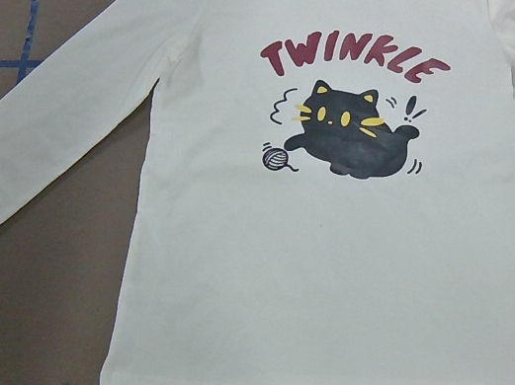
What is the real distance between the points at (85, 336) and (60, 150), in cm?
22.9
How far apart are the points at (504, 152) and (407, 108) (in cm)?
13.3
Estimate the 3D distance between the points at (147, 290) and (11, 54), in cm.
36.9
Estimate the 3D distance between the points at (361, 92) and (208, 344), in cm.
35.5
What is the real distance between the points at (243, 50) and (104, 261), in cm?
31.3
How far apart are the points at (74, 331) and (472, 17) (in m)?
0.626
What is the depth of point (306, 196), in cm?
83.1
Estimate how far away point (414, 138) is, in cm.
85.7
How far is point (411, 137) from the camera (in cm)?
85.9
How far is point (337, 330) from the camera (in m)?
0.777
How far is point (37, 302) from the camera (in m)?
0.789
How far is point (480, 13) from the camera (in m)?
0.928
